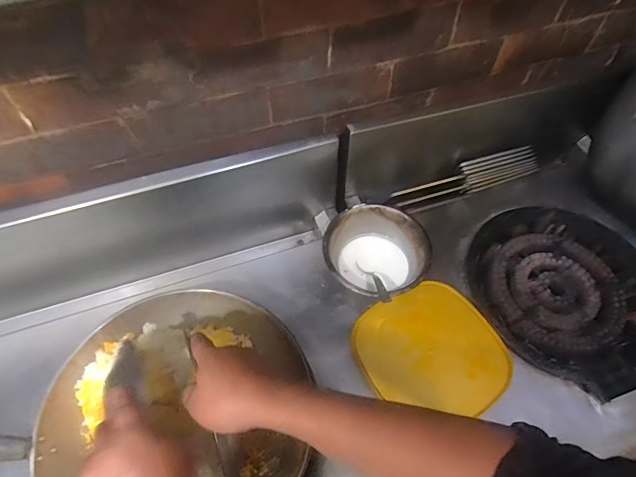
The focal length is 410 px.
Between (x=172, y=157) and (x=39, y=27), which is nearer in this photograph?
(x=39, y=27)

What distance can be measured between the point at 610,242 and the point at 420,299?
16.23 inches

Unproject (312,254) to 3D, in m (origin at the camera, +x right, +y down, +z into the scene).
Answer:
(-0.010, 0.030, 0.785)

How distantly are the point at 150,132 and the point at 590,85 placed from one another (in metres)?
0.816

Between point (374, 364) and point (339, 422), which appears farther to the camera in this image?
point (374, 364)

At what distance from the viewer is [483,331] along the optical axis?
673 mm

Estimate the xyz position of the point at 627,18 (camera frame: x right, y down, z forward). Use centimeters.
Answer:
(55.5, -39.4, 74.5)

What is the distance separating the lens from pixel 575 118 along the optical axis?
2.869 ft

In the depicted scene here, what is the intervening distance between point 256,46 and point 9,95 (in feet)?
1.011

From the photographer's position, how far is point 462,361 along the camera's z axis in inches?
25.28

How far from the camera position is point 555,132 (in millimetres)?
913

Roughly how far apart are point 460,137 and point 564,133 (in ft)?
0.822

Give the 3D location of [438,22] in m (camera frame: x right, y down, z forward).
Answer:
(0.183, -0.328, 0.631)

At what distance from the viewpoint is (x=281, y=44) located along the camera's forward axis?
57.1 centimetres

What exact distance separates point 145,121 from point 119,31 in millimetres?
137

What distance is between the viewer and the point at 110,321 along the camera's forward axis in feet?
1.968

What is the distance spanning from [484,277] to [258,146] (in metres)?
0.460

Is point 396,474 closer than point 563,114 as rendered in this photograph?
Yes

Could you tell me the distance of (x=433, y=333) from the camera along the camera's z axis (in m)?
0.660

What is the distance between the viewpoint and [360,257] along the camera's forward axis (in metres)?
0.731

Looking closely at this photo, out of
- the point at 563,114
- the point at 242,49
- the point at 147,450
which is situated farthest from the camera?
the point at 563,114

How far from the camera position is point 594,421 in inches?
24.15

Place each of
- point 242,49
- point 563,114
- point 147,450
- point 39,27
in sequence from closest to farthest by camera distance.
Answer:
1. point 147,450
2. point 39,27
3. point 242,49
4. point 563,114
